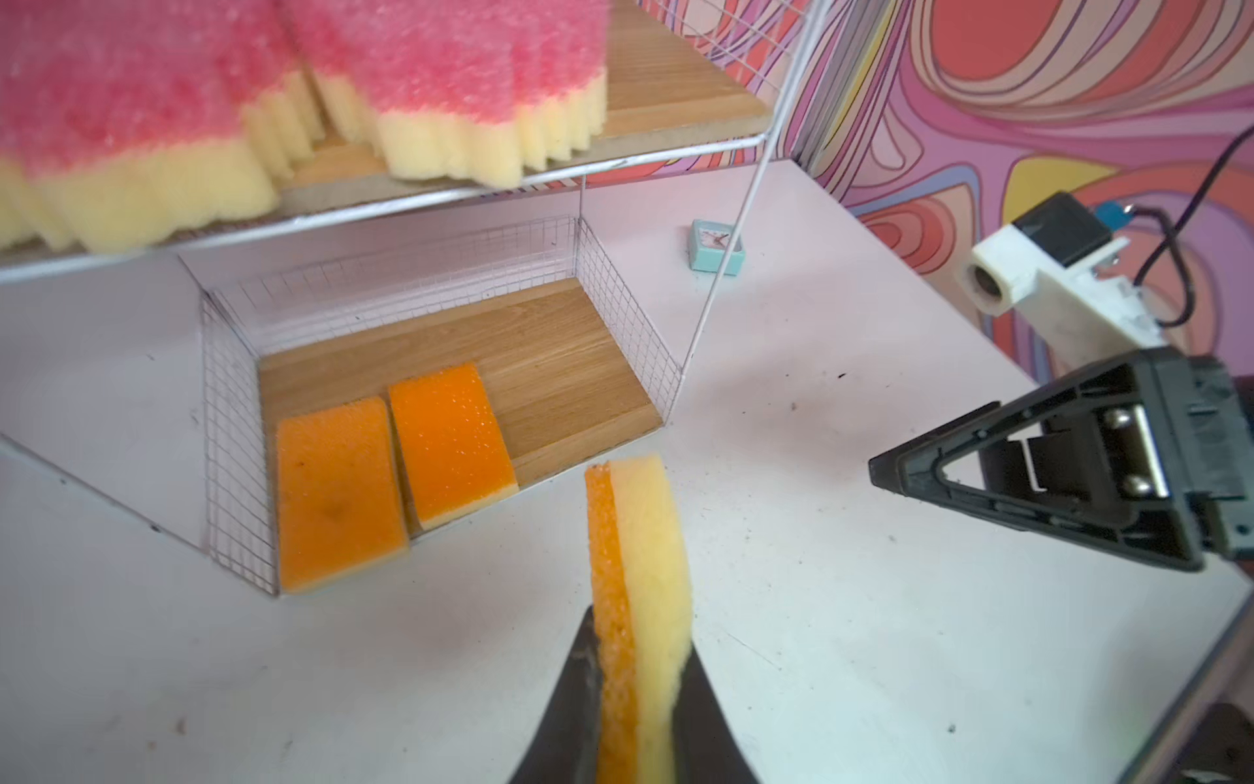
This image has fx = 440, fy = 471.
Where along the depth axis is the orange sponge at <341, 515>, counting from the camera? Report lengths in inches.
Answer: Close to 11.4 in.
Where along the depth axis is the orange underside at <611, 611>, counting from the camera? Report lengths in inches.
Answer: Close to 3.3 in.
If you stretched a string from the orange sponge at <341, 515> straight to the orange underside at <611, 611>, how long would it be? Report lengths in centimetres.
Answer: Roughly 28.1 cm.
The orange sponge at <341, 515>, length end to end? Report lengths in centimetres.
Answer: It measures roughly 11.7 cm.
